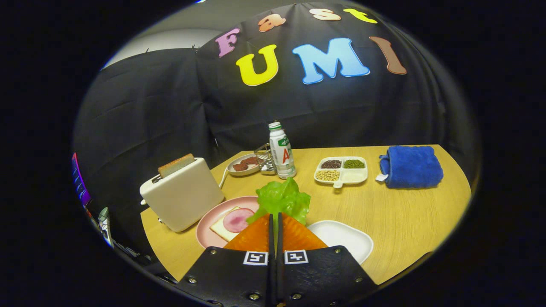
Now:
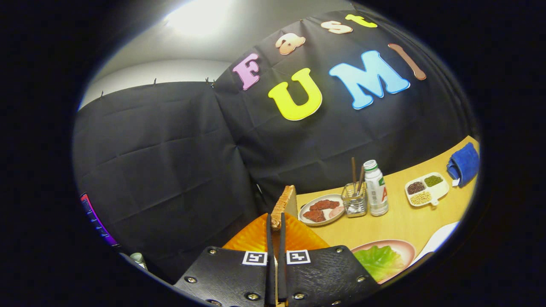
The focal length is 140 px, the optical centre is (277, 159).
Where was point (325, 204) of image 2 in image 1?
[253, 160]
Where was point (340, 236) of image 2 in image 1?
[245, 183]
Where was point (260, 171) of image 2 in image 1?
[218, 126]
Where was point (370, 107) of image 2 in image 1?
[318, 84]
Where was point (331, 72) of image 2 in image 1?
[294, 50]
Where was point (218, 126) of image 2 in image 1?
[190, 86]
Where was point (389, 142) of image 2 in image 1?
[330, 117]
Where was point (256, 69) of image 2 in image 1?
[234, 41]
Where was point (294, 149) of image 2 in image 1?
[245, 111]
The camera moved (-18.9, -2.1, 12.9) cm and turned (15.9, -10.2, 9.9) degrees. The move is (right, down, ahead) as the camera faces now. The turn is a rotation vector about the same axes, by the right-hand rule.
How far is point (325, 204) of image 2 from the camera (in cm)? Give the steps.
In image 1: (253, 160)
Lens distortion: too large to triangulate
Depth ≈ 52.0 cm
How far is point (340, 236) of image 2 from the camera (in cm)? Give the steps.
In image 1: (245, 183)
Lens distortion: too large to triangulate
Depth ≈ 32.6 cm
